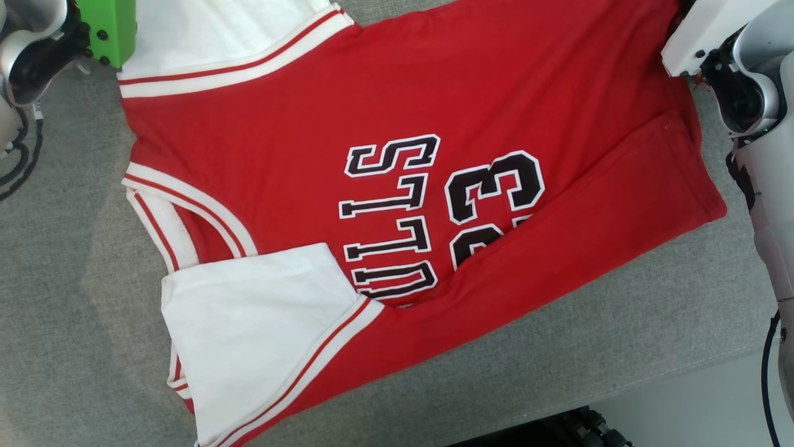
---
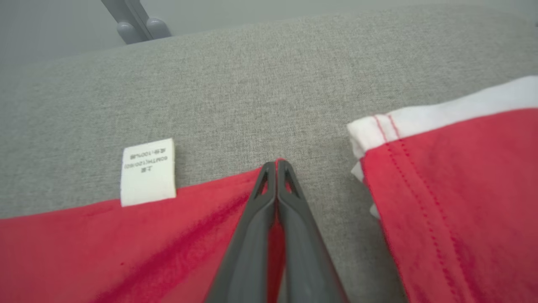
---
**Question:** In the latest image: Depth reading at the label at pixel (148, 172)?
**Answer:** Approximately 108 millimeters

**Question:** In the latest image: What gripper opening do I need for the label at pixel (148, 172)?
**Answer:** Approximately 30 millimeters

